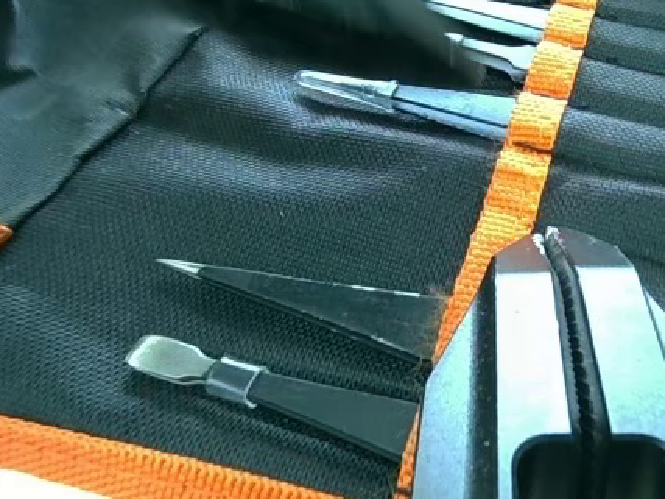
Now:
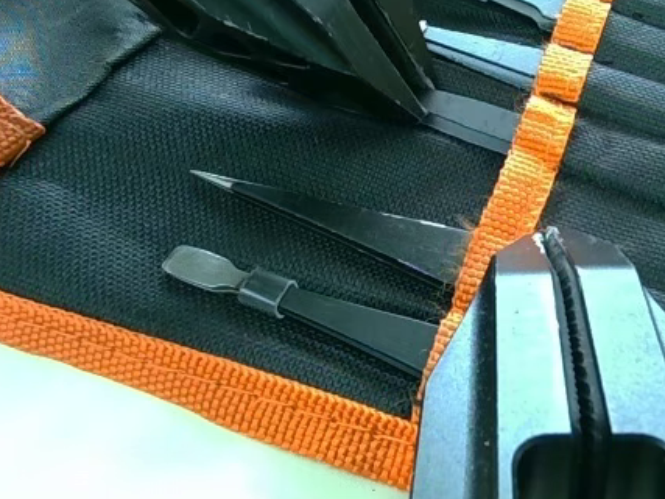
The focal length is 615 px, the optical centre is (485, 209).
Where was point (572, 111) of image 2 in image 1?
[546, 159]
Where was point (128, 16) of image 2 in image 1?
[98, 104]
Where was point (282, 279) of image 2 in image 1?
[253, 366]
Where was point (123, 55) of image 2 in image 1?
[92, 146]
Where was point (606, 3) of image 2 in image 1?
[578, 50]
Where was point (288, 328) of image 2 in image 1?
[260, 418]
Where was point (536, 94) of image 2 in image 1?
[509, 144]
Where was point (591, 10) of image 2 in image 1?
[562, 57]
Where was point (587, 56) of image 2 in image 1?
[561, 102]
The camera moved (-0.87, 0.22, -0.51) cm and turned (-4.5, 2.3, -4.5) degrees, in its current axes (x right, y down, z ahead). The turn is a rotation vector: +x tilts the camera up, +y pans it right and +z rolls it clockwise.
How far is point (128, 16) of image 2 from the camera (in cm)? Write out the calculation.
Same point in image 1: (98, 104)
Lens distortion: small
Corrected for the turn = (98, 104) rotated by (4.5, -2.3, 4.5) degrees = (67, 17)
Disparity in x = 67 - 128 = -61 px
Pixels from centre = 67 - 485 = -418 px
Depth = (focal length * move right - pixels from centre * move ahead) / disparity = (615 * (-0.87) - (-418) * (-0.51)) / (-61) = (-535.05 - 213.18) / (-61) = -748.23 / (-61) = 12.3 cm
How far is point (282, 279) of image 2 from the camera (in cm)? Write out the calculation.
Same point in image 1: (253, 366)
Lens distortion: small
Corrected for the turn = (253, 366) rotated by (4.5, -2.3, 4.5) degrees = (218, 298)
Disparity in x = 218 - 282 = -64 px
Pixels from centre = 218 - 485 = -267 px
Depth = (focal length * move right - pixels from centre * move ahead) / disparity = (615 * (-0.87) - (-267) * (-0.51)) / (-64) = (-535.05 - 136.17) / (-64) = -671.22 / (-64) = 10.5 cm
